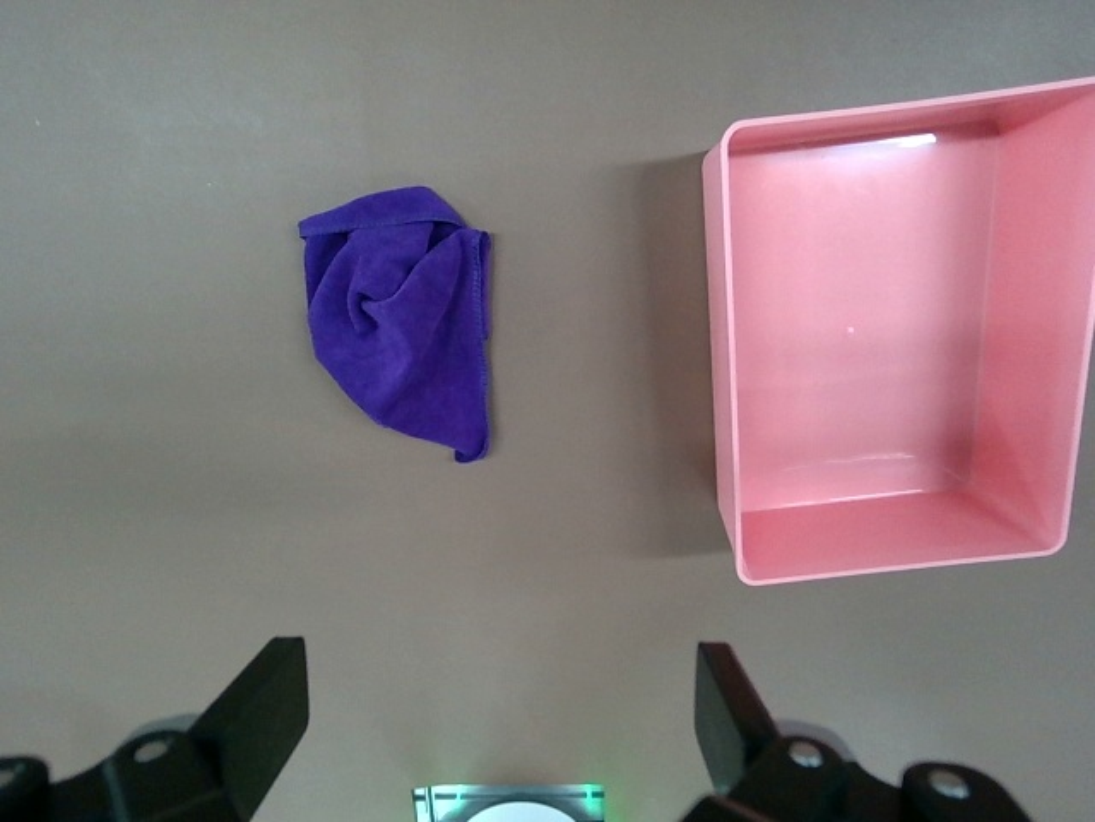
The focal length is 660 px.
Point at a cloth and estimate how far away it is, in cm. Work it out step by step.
Position in the image: (394, 261)
Opposite edges: (395, 190), (395, 428)
Apparent span = 428 - 190 = 238 px
Actual span ≈ 18.3 cm
Distance from the camera = focal length · actual span / apparent span = 660 · 18.3 / 238 = 50.7 cm
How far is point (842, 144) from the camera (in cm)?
49.2
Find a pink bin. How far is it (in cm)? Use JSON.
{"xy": [902, 249], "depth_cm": 51.4}
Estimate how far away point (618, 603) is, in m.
0.613
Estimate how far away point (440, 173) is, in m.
0.503
